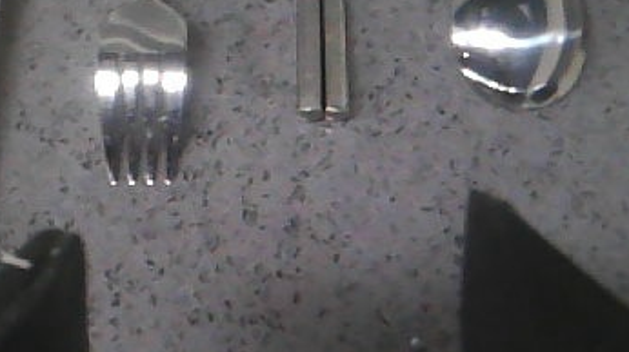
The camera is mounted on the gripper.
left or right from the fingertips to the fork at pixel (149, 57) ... Left.
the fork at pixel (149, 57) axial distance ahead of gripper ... 5.2 in.
